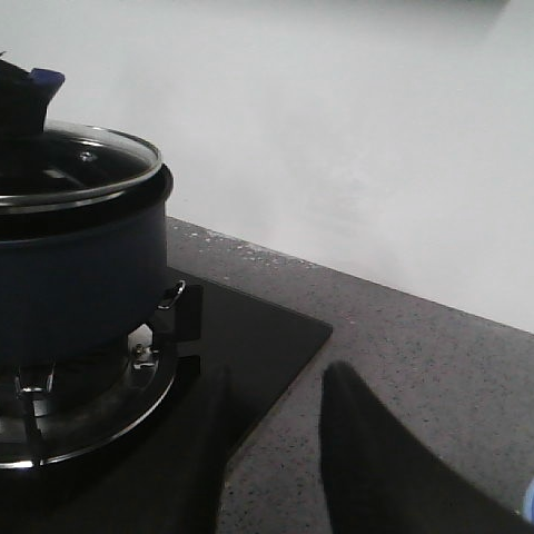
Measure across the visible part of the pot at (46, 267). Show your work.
Real size ≈ 14.8 cm
Edge pixels: (47, 125), (47, 362)
Size in the image = 362 − 125 = 237 px
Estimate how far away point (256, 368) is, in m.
0.41
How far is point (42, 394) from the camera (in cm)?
31.6
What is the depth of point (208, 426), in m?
0.09
